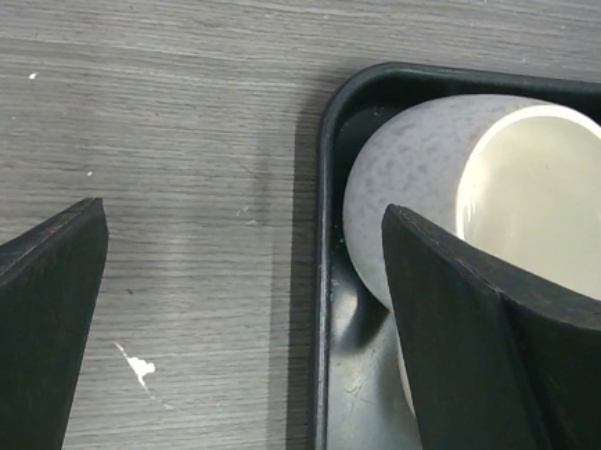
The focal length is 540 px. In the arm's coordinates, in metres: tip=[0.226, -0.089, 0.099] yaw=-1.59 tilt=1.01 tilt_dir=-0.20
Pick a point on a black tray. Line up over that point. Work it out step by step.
Black tray: pixel (363, 441)
Where the gripper would land: (188, 211)
Error right in the image ≈ 0.083 m
Error up in the image ≈ -0.103 m
Image right, in the arm's axes = (cos(yaw), sin(yaw)) = (cos(-1.59), sin(-1.59)) = (-0.019, -1.000)
Image up, in the arm's axes = (-sin(yaw), cos(yaw)) = (1.000, -0.019)
Move = error right × image right + error up × image up = 0.083 × (-0.019, -1.000) + (-0.103) × (1.000, -0.019) = (-0.105, -0.081) m
Goal = tip + move = (0.226, -0.089) + (-0.105, -0.081) = (0.121, -0.170) m
Length of the move = √((-0.105)² + (-0.081)²) = 0.133 m
Already lined up (within 0.02 m)? 0.133 ≥ 0.02, so no
